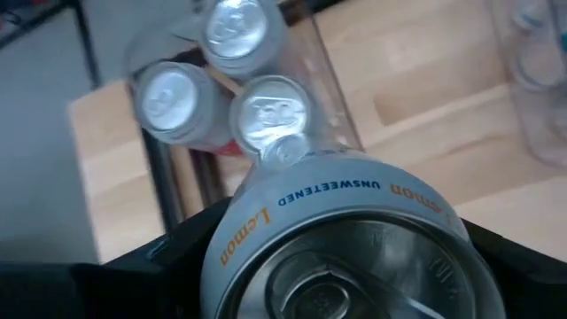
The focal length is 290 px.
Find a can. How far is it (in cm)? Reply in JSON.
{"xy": [182, 102], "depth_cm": 21.7}
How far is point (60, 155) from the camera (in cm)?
144.0
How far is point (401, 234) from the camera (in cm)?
6.7
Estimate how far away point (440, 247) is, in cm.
6.6
